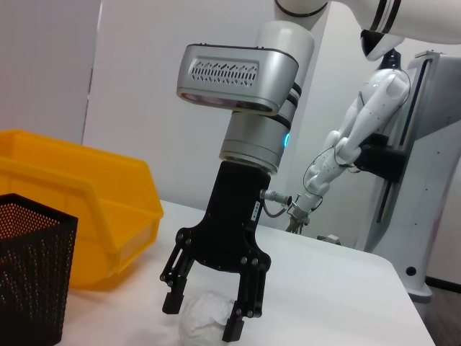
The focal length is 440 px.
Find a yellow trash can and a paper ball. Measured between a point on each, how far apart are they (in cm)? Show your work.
Yellow trash can: at (87, 209), depth ≈ 42.5 cm
Paper ball: at (205, 314), depth ≈ 37.3 cm
Gap in the image plane ≈ 14.4 cm
Depth gap = 42.5 - 37.3 = 5.2 cm
Distance = √(gap in the image plane² + depth gap²) = √(14.4² + 5.2²) = 15.3 cm
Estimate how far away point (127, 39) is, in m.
0.817
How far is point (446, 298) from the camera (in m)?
2.474
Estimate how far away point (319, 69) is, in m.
2.485
